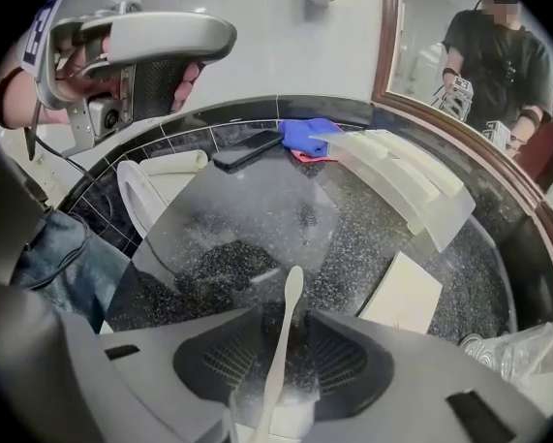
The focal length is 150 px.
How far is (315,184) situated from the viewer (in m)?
0.213

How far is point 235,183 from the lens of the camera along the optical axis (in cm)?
23.6

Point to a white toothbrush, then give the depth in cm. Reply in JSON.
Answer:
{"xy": [280, 344], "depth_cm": 9.4}

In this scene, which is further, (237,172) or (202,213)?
(237,172)

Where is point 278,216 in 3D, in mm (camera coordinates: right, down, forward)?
(2, -6, 180)

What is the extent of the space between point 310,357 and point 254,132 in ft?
1.646

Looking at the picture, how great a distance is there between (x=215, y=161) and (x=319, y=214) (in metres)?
0.242

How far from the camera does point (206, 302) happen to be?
12.1 centimetres

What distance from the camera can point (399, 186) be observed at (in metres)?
0.141

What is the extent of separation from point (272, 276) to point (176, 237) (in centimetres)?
14.1

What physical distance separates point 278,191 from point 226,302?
15.7 cm

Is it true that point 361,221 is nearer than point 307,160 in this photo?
Yes

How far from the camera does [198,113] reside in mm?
387

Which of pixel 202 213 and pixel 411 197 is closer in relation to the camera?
pixel 411 197

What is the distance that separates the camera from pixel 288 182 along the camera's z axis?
222 mm

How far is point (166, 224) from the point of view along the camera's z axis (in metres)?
0.195

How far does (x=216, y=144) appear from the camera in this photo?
1.551 feet

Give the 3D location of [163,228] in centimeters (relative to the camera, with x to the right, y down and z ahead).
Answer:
(-17.1, 0.7, 19.1)
